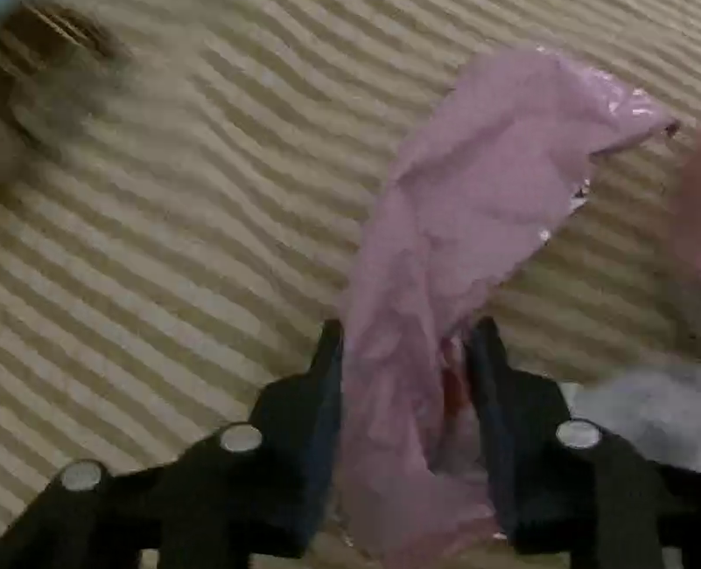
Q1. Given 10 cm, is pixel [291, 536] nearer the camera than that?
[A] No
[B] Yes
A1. [B]

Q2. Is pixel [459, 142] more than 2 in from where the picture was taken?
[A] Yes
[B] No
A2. [A]

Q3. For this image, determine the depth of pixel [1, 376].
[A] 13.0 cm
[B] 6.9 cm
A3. [A]

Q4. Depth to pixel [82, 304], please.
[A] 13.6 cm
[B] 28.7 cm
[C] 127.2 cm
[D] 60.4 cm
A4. [A]

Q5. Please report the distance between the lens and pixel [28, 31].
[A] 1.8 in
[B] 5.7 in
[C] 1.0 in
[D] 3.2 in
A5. [B]

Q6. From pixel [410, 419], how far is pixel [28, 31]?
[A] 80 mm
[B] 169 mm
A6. [B]

